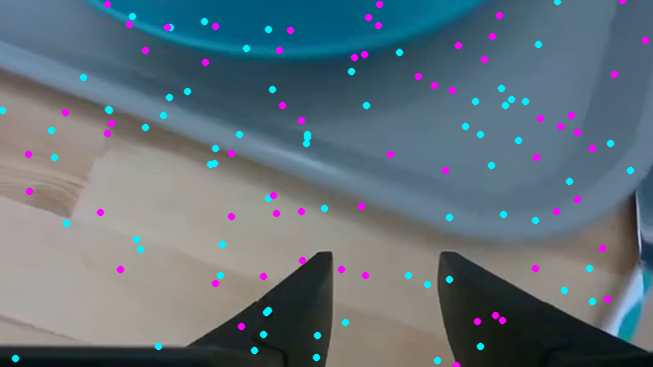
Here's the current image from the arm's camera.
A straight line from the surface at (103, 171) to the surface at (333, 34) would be twelve centimetres long.
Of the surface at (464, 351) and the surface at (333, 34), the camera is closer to the surface at (464, 351).
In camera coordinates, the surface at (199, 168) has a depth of eighteen centimetres.
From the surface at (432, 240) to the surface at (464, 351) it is eight centimetres.
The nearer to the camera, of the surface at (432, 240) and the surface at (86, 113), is the surface at (432, 240).
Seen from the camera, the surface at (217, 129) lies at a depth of sixteen centimetres.
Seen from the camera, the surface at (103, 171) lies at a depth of eighteen centimetres.
